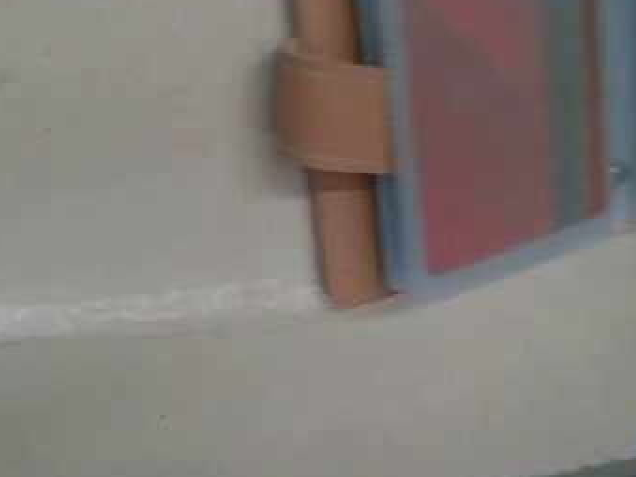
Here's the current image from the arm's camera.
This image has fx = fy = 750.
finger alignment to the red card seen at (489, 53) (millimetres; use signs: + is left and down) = [-45, -24]
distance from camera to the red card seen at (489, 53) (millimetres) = 155
